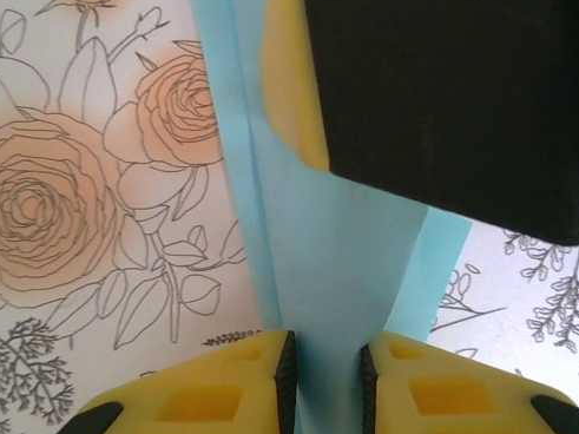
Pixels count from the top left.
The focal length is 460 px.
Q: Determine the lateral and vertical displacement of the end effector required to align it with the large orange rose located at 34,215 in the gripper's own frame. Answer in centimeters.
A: 6.5 centimeters to the left, then 2.1 centimeters up
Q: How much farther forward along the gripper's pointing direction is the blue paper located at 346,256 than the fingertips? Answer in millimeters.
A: around 12 millimeters
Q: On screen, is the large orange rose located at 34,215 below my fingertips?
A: no
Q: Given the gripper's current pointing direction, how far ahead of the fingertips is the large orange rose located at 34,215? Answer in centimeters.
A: around 1.8 centimeters
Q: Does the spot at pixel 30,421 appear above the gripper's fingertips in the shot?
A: no
